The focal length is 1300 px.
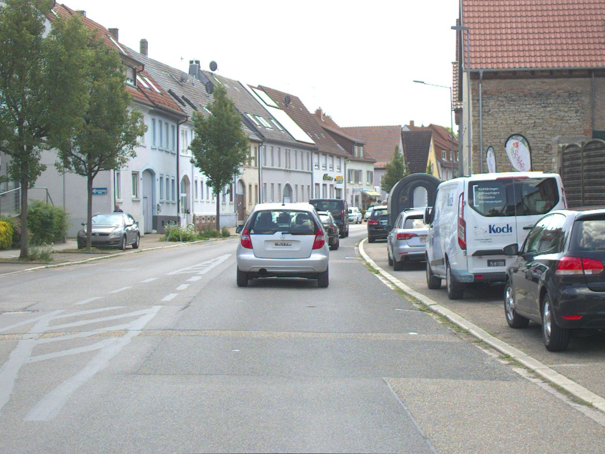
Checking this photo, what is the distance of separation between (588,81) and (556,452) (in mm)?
47306

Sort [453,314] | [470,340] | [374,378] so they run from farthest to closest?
[453,314]
[470,340]
[374,378]

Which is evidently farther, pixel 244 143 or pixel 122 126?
pixel 244 143

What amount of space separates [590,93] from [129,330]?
40892 mm

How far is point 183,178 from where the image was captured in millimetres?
73554

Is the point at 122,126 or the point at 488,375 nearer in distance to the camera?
the point at 488,375

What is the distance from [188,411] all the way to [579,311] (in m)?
4.98

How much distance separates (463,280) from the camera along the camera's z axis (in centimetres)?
2064

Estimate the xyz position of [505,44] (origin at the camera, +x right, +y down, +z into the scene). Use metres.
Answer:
(8.56, -7.64, 54.69)

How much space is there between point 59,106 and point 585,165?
16.4m

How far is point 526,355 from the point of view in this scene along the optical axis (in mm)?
13797

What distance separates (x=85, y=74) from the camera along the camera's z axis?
3901 cm

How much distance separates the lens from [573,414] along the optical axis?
32.7 feet

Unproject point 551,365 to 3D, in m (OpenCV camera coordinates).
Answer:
(2.48, 1.37, 12.97)

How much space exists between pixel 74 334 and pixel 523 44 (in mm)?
41579

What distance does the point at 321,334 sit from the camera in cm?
1596

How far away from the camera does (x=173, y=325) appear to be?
16633 millimetres

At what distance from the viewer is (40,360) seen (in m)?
12.8

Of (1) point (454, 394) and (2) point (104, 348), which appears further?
(2) point (104, 348)

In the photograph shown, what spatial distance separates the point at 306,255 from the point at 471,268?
4329mm

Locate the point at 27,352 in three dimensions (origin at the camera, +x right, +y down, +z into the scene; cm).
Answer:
(-288, 130, 1357)

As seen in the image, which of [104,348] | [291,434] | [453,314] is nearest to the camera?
[291,434]

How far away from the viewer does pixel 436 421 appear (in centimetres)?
949
